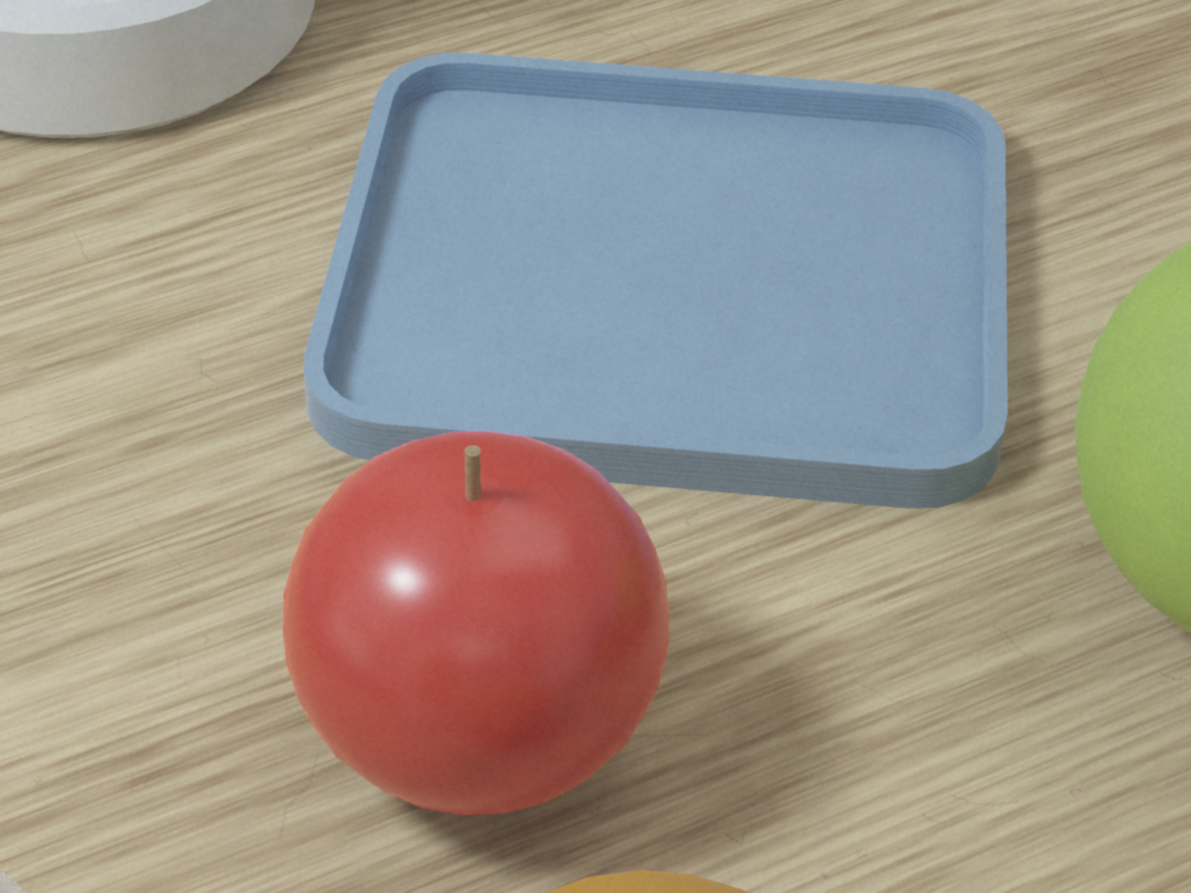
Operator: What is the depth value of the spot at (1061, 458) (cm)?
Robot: 51.8 centimetres
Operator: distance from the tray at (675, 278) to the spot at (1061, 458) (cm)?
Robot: 9.0 centimetres
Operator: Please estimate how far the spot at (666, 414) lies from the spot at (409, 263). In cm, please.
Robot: 7.0 centimetres
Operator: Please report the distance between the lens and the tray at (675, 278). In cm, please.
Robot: 55.1 centimetres
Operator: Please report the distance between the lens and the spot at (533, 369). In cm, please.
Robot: 53.0 centimetres
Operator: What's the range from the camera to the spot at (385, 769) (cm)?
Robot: 42.7 centimetres
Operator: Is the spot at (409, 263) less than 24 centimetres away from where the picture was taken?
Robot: no
